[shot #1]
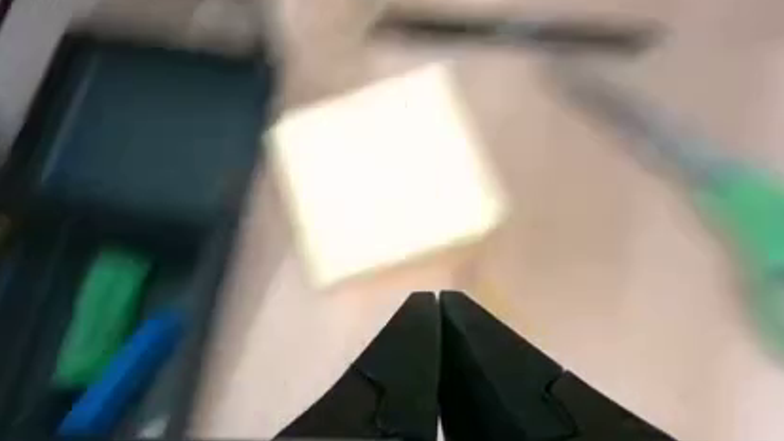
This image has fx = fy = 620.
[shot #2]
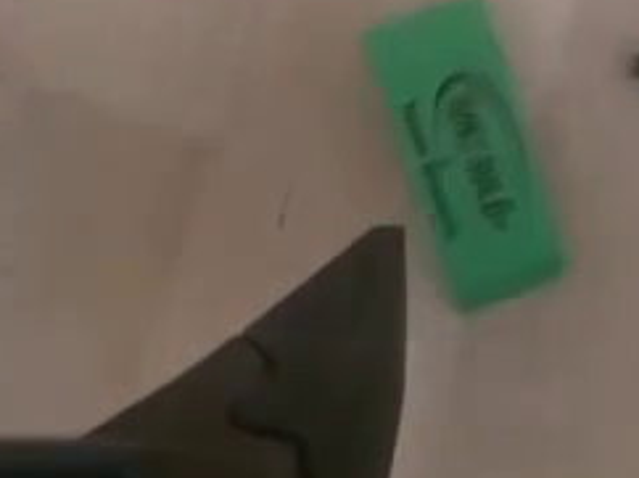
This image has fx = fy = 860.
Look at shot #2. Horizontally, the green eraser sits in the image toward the right.
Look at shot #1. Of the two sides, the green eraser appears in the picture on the left.
